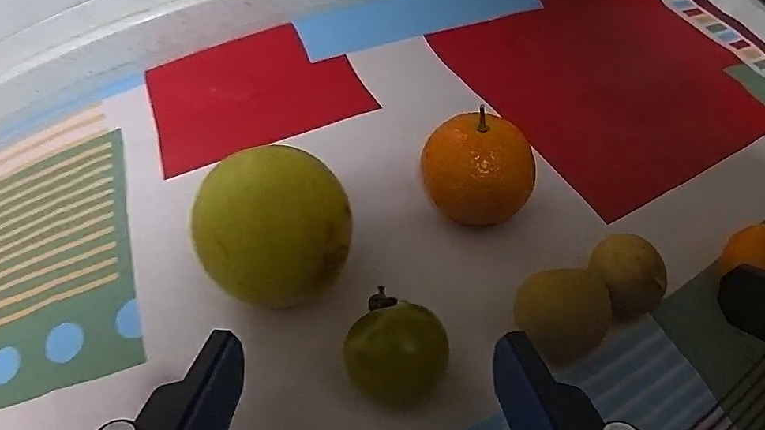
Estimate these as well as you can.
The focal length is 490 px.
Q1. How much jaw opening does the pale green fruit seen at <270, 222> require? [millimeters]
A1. 47 millimeters

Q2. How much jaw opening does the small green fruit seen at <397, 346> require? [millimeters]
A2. 27 millimeters

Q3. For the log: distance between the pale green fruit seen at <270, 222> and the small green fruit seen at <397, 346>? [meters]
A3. 0.047 meters

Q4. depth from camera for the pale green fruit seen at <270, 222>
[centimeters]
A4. 12.9 centimeters

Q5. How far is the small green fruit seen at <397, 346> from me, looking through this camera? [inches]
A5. 4.7 inches

